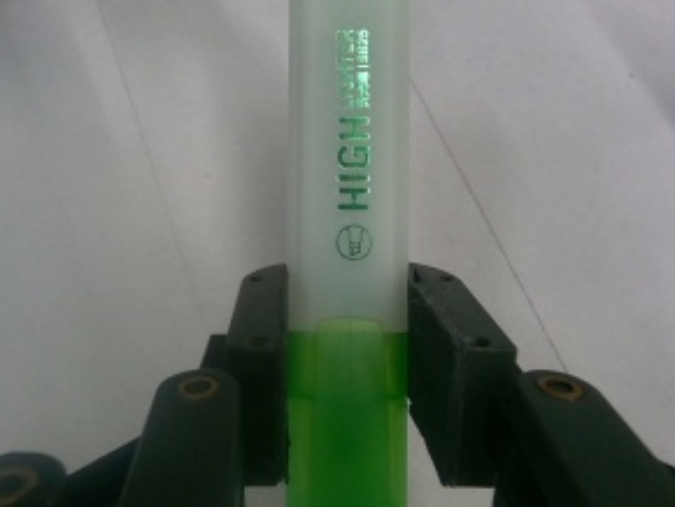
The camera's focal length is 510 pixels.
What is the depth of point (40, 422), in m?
0.145
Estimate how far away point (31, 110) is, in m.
0.175
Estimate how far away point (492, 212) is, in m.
0.157
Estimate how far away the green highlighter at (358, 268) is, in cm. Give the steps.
Real size ≈ 2.0 cm
Edge pixels: (289, 268), (405, 268)
Size in pixels = 405 - 289 = 116 px
Depth = focal length * real size / size in pixels = 510 * 2.0 / 116 = 8.8 cm
